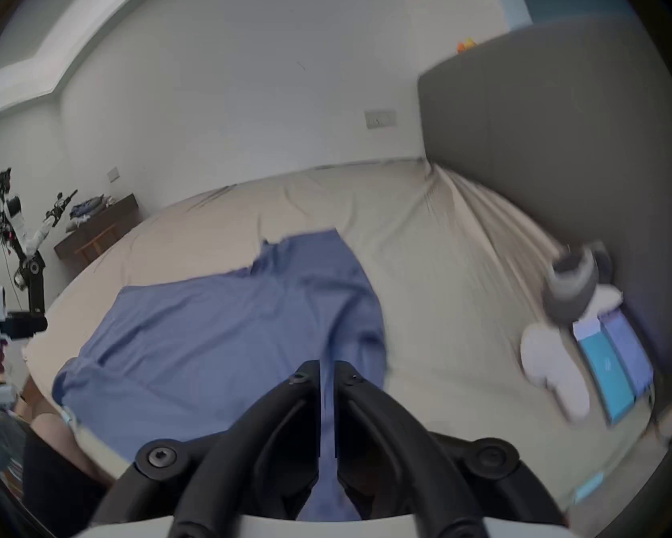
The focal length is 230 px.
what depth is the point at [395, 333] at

30.2 centimetres

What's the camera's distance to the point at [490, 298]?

31.6 centimetres

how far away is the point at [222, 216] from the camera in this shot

87.6 centimetres

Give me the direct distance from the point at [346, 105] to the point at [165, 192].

142.5 centimetres

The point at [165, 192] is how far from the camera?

134.8 centimetres

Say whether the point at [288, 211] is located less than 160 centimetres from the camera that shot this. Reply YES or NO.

YES

